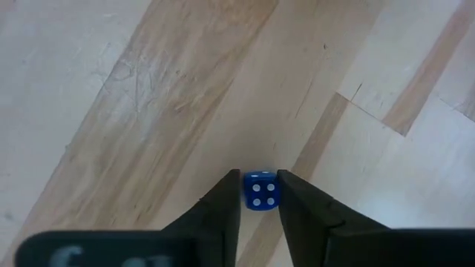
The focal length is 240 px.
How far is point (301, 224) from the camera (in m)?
0.08
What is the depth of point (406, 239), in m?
0.04
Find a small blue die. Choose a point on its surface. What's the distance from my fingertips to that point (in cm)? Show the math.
Where the fingertips would meet: pixel (261, 178), depth ≈ 11.0 cm
Small blue die: pixel (261, 185), depth ≈ 10.3 cm
Ahead = object depth - fingertip depth = 10.3 - 11.0 = -0.7 cm
Right of the fingertips ≈ 0.0 cm
Down from the fingertips ≈ 0.2 cm
Distance = √(ahead² + right² + down²) = √((-0.7)² + 0.0² + 0.2²) = 0.7 cm
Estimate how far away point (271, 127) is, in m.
0.11
